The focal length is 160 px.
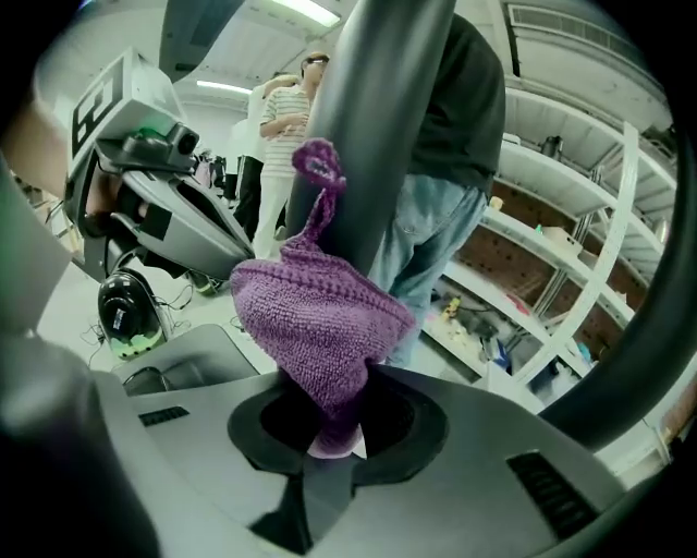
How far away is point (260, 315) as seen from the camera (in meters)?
0.072

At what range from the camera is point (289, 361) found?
0.238 feet

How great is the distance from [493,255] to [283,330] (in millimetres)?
1729

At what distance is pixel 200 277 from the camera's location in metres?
0.846

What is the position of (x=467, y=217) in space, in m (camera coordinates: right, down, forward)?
(0.330, -0.169, 0.373)

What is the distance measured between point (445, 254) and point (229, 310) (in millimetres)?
1200

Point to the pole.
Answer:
(381, 99)

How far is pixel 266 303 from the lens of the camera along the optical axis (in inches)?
2.84

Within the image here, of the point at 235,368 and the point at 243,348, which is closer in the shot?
the point at 235,368

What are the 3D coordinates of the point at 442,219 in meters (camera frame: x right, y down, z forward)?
(0.247, -0.154, 0.374)

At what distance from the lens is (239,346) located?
757 millimetres

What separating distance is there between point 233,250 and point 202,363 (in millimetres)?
143

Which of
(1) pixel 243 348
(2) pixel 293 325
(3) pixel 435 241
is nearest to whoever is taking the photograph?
(2) pixel 293 325

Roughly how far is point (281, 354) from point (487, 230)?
173.7 cm

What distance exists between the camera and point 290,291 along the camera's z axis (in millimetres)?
76

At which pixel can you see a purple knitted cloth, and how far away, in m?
(317, 317), 0.074 m

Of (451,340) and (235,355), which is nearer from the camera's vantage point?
(235,355)

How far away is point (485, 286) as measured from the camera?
87.7cm

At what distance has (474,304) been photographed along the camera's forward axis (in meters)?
1.306
